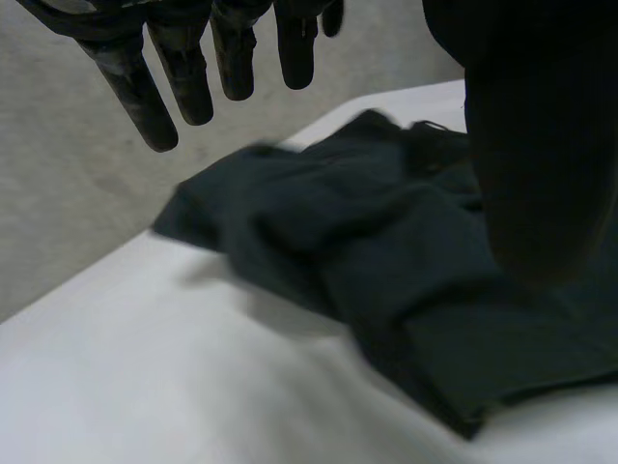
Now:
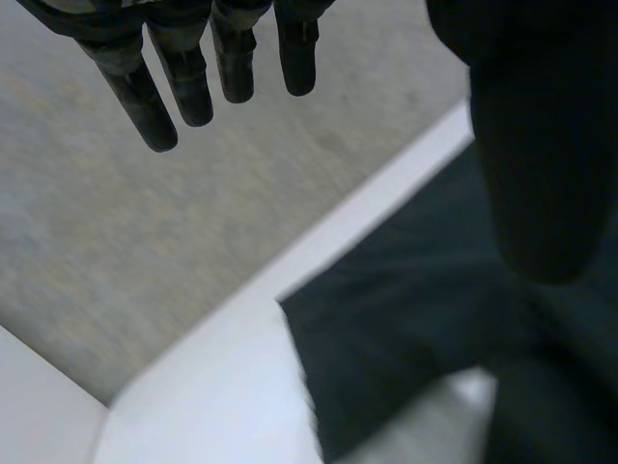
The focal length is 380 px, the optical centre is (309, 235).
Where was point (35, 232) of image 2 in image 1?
out of view
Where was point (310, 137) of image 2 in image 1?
[87, 177]
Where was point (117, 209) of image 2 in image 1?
out of view
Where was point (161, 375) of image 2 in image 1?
out of view
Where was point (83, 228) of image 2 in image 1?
out of view
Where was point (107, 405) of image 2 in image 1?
out of view
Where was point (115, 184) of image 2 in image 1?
out of view
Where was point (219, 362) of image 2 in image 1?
out of view
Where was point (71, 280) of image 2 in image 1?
out of view
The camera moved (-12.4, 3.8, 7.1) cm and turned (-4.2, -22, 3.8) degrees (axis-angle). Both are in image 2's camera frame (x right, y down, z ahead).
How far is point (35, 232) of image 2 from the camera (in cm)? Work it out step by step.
Match in image 1: out of view, so can't triangulate
Depth by eye ~ 57.7 cm
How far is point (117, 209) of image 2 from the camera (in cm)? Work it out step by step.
Match in image 1: out of view, so can't triangulate
Depth by eye ~ 60.5 cm
